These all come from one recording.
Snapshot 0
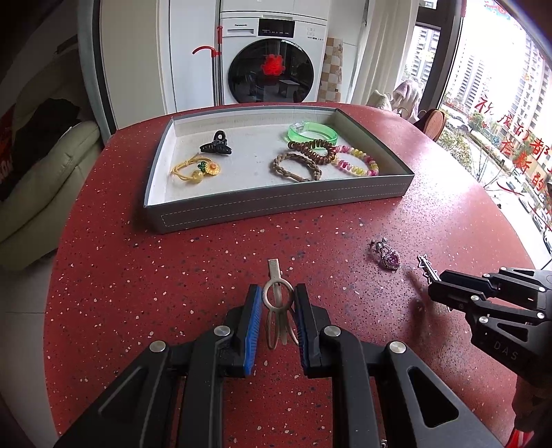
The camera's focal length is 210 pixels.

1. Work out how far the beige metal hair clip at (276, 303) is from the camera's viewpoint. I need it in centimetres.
12.5
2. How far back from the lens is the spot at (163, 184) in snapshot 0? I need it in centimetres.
21.3
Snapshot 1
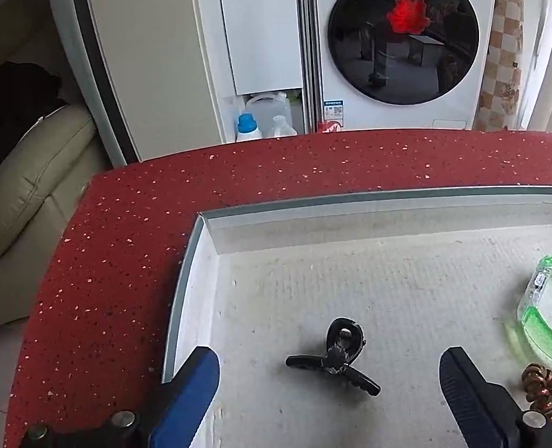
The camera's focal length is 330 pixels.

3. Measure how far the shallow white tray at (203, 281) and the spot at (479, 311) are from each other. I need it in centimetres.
15.4
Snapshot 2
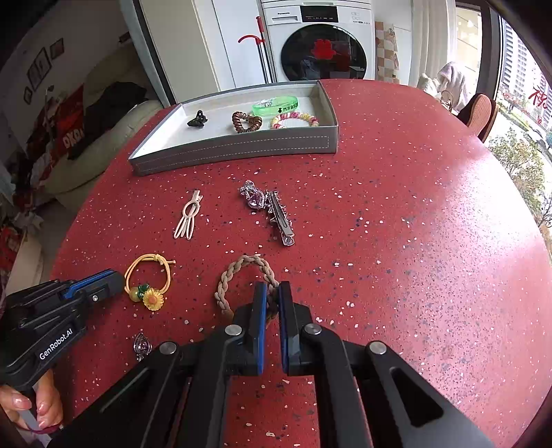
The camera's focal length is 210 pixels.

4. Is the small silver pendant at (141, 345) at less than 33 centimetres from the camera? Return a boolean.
True
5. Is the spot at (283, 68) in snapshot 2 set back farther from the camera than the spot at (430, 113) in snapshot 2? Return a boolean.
True
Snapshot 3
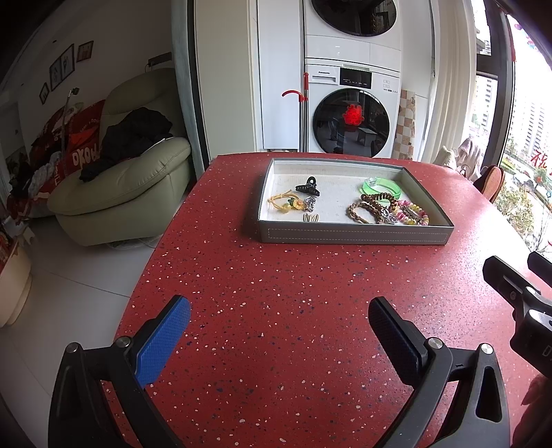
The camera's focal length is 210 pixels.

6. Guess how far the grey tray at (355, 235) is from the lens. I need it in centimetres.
26.0
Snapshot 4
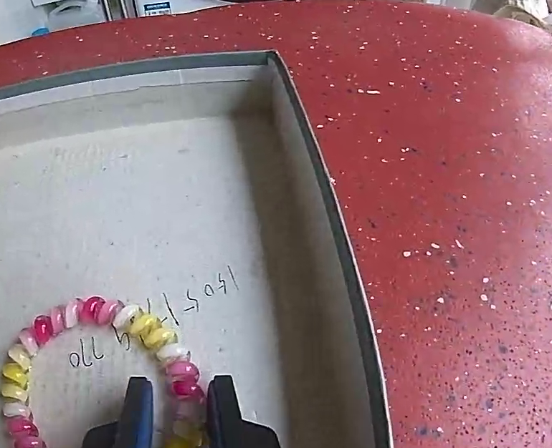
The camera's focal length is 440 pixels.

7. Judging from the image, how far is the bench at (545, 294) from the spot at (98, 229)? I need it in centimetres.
19.0
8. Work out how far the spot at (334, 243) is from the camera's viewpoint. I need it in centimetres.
13.3
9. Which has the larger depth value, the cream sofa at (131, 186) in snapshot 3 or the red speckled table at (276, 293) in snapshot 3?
cream sofa
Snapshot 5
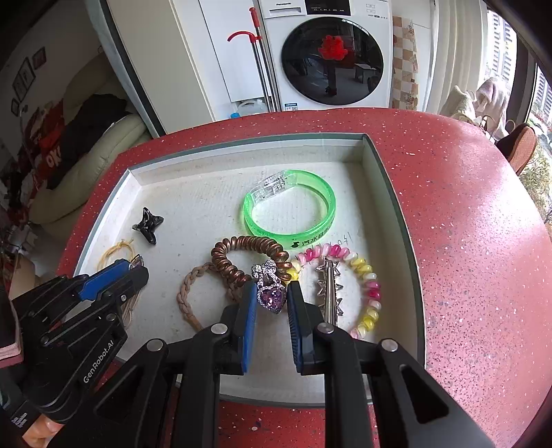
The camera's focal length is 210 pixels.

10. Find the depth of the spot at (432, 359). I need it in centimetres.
9.6
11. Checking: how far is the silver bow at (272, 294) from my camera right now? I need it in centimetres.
12.4
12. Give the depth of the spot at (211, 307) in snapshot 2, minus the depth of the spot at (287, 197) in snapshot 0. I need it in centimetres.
-3.8
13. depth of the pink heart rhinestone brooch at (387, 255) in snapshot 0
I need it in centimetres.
17.4
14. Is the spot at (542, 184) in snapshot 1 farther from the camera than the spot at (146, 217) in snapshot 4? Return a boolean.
True
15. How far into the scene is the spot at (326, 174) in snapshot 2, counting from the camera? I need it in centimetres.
21.0
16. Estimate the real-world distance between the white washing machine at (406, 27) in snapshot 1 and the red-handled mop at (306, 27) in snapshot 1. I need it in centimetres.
36.5
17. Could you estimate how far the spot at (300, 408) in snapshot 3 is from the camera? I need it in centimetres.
13.2
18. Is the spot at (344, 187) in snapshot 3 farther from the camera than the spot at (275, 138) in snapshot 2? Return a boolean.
True
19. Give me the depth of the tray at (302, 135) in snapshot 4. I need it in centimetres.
16.1
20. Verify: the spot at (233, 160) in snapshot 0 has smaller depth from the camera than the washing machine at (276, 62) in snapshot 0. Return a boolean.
True
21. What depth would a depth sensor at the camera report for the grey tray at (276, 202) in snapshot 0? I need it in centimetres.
19.0
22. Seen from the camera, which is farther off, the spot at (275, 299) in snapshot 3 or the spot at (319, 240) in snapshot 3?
spot at (319, 240) in snapshot 3
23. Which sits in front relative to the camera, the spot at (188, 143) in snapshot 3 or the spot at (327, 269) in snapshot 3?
spot at (327, 269) in snapshot 3
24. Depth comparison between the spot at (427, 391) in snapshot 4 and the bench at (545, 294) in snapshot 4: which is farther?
bench at (545, 294) in snapshot 4
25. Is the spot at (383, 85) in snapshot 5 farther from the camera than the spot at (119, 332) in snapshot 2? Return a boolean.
True
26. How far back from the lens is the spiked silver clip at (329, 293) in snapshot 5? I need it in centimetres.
12.8
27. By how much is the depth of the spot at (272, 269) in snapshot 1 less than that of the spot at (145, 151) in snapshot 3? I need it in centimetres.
65.1
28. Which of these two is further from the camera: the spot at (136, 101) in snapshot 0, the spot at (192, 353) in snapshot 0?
spot at (136, 101) in snapshot 0
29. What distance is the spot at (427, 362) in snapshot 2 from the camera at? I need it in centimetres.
9.7
